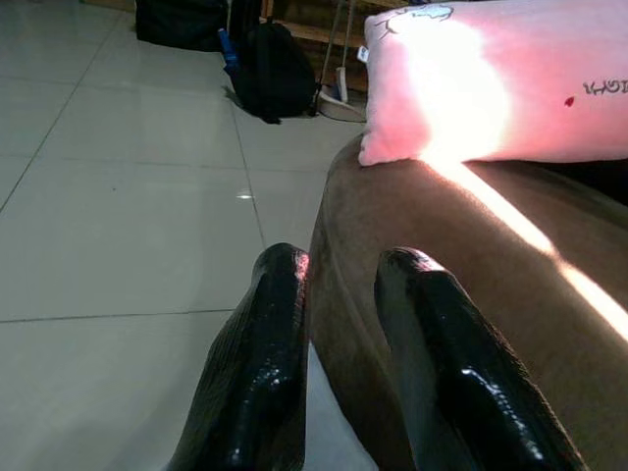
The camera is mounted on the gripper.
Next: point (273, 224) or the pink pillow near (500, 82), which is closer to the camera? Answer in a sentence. The closer one is the pink pillow near (500, 82).
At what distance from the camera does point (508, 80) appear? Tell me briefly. Close to 448 mm.
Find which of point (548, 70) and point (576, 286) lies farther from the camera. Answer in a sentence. The more distant is point (548, 70).
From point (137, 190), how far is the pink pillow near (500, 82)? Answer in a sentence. They're about 882 mm apart.
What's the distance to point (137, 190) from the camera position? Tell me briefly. About 1030 mm from the camera.
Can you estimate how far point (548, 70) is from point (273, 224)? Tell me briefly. About 712 mm apart.
